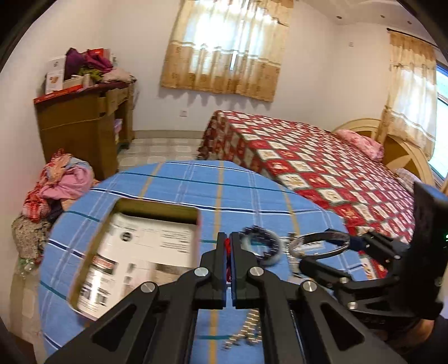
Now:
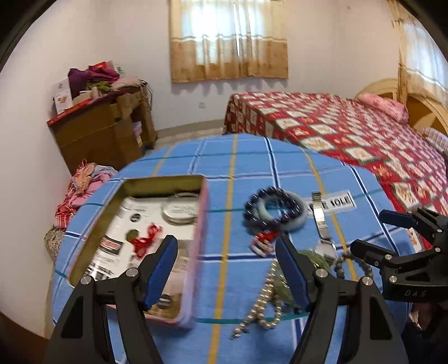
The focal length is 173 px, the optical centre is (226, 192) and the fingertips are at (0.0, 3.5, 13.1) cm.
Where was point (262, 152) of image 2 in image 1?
[246, 186]
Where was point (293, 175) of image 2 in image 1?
[272, 213]
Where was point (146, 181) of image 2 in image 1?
[139, 202]
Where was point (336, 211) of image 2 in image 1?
[306, 250]
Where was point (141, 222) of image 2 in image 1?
[132, 242]
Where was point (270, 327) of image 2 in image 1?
[257, 342]
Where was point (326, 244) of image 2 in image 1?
[297, 277]
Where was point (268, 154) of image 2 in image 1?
[252, 189]
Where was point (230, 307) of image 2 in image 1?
[222, 326]
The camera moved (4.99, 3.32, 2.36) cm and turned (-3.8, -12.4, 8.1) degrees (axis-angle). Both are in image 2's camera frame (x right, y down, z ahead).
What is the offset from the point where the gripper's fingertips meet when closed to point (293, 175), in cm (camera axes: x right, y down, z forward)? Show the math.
Match in image 1: (272, 213)
Lens distortion: too large to triangulate
Estimated depth ≈ 29.4 cm
Right of the camera ≈ 12.1 cm
Down from the camera ≈ -3.2 cm
Offset = (right, down, depth) - fingertips = (12.1, -3.2, 29.4) - (0.0, 3.5, 13.1) = (12.1, -6.7, 16.3) cm
Between the fingers? no
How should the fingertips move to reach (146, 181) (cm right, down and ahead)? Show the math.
Match in image 1: (139, 202)
Lens distortion: small
Without the rotation = (139, 202) rotated by (3.8, 12.4, -8.1) degrees = (183, 199)
Parallax in x = 183 - 146 = 37 px
Pixels from centre = 183 - 226 = -43 px
Depth = (focal length * move right - pixels from centre * move ahead) / parallax = (173 * 4.99 - (-43) * 2.36) / 37 = (863.27 - (-101.48)) / 37 = 964.75 / 37 = 26.1 cm
Right of the camera ≈ -13.1 cm
Down from the camera ≈ -1.9 cm
Offset = (right, down, depth) - fingertips = (-13.1, -1.9, 26.1) - (0.0, 3.5, 13.1) = (-13.1, -5.4, 13.0) cm
Between the fingers? no
